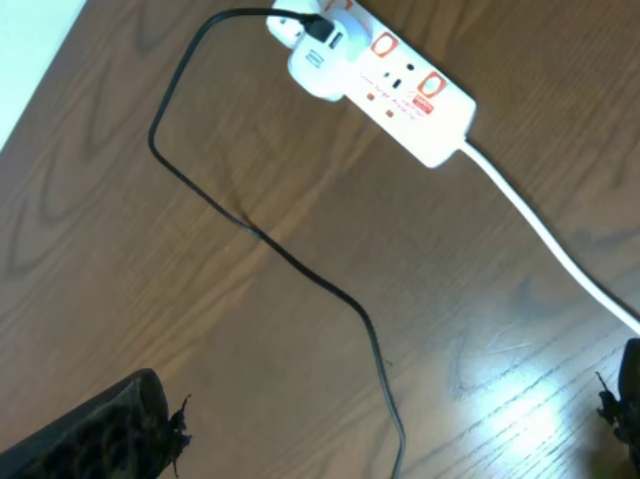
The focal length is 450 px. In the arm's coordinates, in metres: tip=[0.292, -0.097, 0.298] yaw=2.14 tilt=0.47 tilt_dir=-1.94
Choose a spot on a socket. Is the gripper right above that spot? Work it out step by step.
Socket: pixel (402, 92)
Going straight down, the gripper lands at: (479, 251)
Gap right in the image ≈ -0.064 m
Gap up in the image ≈ 0.135 m
Image right, in the arm's axes = (cos(yaw), sin(yaw)) = (cos(2.14), sin(2.14)) = (-0.539, 0.842)
Image up, in the arm's axes = (-sin(yaw), cos(yaw)) = (-0.842, -0.539)
Move = gap right × image right + gap up × image up = -0.064 × (-0.539, 0.842) + 0.135 × (-0.842, -0.539) = (-0.079, -0.127) m
Target = tip + move = (0.292, -0.097) + (-0.079, -0.127) = (0.213, -0.224) m
Distance to move = √((-0.079)² + (-0.127)²) = 0.150 m
Lined up (within 0.02 m)? 0.150 ≥ 0.02, so no
